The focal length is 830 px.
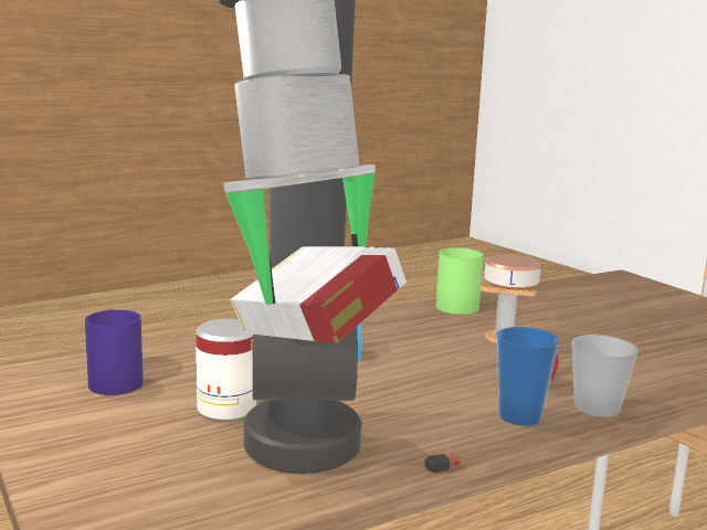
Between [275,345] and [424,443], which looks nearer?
[275,345]

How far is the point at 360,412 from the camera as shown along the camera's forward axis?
1050 millimetres

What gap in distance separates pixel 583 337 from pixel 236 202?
2.415 feet

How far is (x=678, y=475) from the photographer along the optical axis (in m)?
2.365

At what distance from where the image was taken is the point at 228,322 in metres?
1.030

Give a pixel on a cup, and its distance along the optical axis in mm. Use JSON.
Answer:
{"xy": [601, 373], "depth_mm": 1040}

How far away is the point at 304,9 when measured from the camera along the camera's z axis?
0.482 metres

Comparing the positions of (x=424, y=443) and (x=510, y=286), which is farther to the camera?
(x=510, y=286)

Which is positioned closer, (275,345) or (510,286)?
(275,345)

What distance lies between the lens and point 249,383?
3.320ft

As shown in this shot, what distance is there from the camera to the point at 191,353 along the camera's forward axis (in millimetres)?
1219

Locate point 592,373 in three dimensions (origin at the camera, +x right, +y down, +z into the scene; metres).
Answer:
(0.302, 0.137, 1.045)

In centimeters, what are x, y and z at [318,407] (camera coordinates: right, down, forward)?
(-3.8, 15.7, 90.9)

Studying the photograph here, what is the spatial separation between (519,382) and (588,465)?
5.975ft

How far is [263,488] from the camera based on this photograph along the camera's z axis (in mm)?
866

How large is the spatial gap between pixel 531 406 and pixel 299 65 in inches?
26.01

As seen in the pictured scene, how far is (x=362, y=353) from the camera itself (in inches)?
48.99

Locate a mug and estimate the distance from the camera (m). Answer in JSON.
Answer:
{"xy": [114, 351], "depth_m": 1.057}

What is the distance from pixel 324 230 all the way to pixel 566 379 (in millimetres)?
517
